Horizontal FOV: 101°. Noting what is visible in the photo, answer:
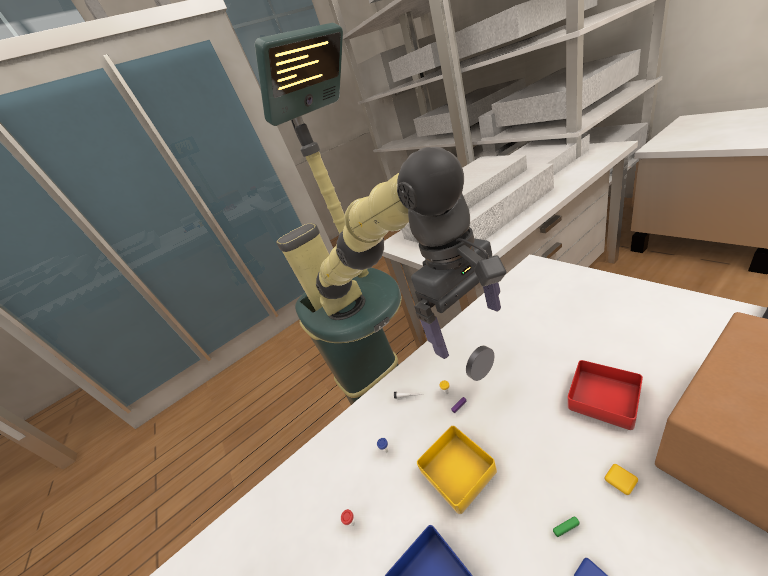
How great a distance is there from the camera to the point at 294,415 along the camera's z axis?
215.9 centimetres

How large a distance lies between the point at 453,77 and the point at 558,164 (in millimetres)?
944

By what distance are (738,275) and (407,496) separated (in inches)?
98.37

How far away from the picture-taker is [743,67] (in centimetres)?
208.6

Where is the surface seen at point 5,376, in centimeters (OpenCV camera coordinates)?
(-368.1, 86.1, 305.6)

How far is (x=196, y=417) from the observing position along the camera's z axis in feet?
8.05

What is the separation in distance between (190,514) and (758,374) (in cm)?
247.1

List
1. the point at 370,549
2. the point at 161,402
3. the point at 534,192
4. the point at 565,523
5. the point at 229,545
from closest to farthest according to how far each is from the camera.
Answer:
the point at 565,523
the point at 370,549
the point at 229,545
the point at 534,192
the point at 161,402

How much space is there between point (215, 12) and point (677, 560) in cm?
325.0

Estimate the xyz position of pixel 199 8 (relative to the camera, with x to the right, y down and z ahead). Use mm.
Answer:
(-1198, -1815, 2041)

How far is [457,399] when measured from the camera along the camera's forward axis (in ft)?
3.14

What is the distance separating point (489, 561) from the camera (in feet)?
2.10

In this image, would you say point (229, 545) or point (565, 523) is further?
point (229, 545)

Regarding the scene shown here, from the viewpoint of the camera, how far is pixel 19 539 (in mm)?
2049

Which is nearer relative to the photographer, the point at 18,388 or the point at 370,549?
the point at 370,549

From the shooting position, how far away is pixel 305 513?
829mm

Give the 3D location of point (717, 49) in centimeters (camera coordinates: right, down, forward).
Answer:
(225.9, -161.6, 212.9)

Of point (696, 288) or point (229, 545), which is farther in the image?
point (696, 288)

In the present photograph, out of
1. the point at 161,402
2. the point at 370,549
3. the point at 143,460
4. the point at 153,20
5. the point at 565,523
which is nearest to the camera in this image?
the point at 565,523

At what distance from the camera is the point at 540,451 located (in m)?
0.77

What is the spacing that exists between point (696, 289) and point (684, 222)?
0.45m

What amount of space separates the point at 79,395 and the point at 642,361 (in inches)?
184.54

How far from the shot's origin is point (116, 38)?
1885 mm
